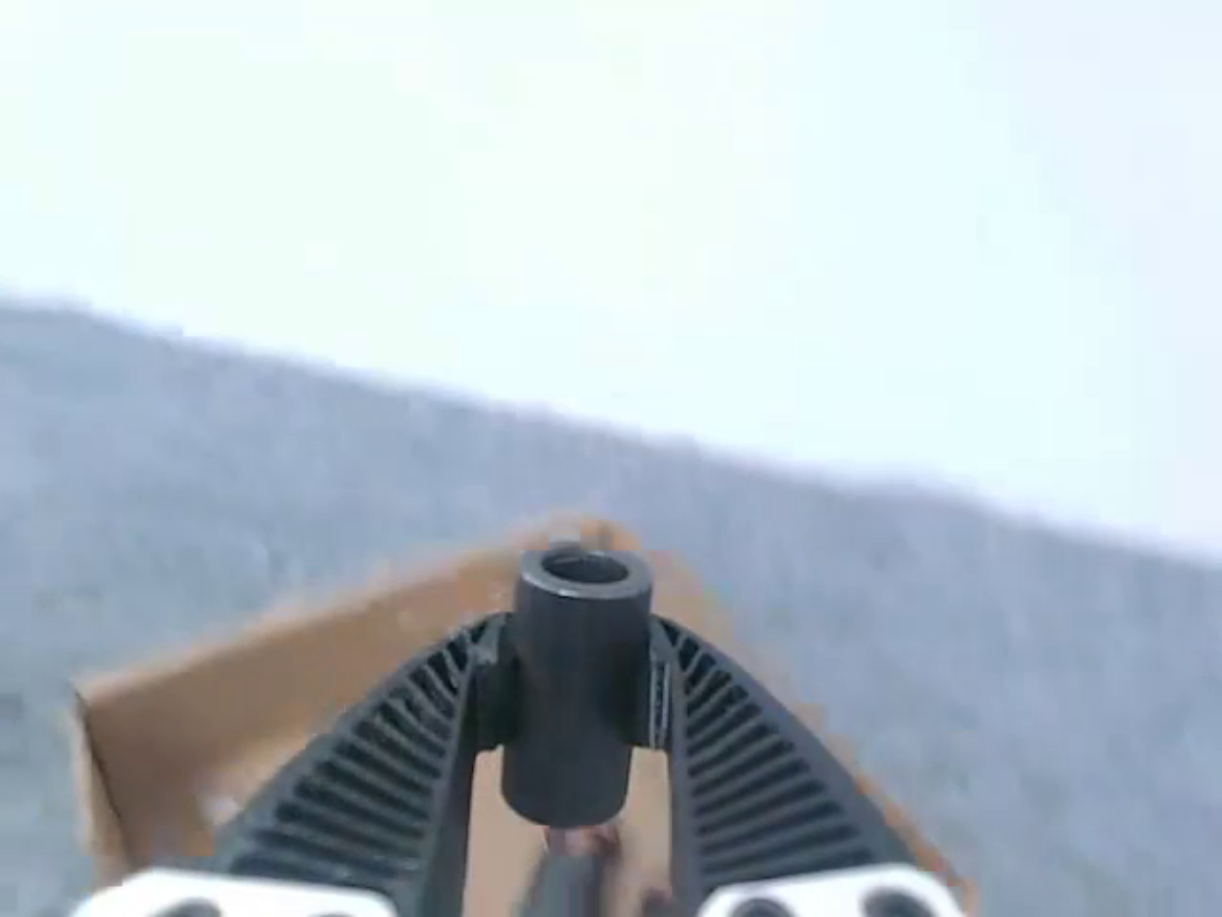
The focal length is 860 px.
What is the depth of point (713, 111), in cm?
30.3
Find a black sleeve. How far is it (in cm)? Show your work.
Pixel: (571, 690)
Edge pixels: (566, 828), (591, 547)
Size in the image = √((591 - 566)² + (828 - 547)²) = 282 px
Physical size ≈ 3.9 cm
Depth = focal length · physical size / size in the image = 860 · 3.9 / 282 = 11.9 cm
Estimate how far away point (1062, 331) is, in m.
0.338
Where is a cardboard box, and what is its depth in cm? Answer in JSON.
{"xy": [230, 717], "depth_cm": 21.6}
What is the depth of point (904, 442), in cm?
36.9
